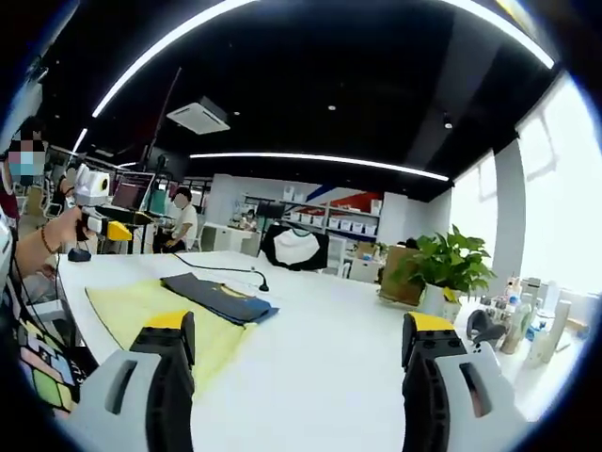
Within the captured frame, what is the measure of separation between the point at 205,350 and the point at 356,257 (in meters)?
3.03

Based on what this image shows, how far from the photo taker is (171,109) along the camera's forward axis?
256.8cm

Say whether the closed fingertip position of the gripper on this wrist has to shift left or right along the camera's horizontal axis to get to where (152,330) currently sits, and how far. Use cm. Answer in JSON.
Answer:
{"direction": "left", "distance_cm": 8.7}

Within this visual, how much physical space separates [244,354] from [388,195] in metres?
5.53

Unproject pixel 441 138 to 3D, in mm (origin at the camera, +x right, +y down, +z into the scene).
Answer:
(2223, -1345, 2291)

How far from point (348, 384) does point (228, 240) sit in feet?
12.05

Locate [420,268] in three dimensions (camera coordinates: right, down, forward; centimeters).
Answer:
(47.0, 16.9, 65.0)

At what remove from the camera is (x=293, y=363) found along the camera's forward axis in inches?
11.41

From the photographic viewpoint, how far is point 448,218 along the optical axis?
11.265 ft

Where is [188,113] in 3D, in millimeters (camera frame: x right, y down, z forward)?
(-1842, -1858, 2543)

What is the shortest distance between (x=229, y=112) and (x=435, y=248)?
3568 millimetres

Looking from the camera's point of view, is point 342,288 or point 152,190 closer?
point 342,288

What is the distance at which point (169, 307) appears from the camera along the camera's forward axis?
35.8 centimetres

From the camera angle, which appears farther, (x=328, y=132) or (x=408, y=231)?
(x=408, y=231)

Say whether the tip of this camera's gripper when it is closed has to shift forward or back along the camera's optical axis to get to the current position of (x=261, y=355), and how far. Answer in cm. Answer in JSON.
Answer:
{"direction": "forward", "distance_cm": 17.0}

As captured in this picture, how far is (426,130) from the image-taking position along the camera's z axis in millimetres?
2273

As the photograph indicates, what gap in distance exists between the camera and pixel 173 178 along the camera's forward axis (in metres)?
1.93

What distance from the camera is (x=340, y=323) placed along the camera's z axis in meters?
0.51

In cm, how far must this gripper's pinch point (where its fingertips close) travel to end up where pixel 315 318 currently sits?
44.3

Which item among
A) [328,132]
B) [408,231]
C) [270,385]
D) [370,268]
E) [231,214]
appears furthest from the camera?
[231,214]

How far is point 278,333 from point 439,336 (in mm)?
396

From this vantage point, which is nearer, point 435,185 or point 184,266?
point 184,266

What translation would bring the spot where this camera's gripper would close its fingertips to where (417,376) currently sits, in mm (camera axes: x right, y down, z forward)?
(35, 4, -77)

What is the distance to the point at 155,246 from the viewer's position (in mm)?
2090

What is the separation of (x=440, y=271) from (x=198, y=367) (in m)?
0.73

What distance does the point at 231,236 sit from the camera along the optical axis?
3.63 meters

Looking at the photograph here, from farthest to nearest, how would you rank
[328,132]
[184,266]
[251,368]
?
[328,132] → [184,266] → [251,368]
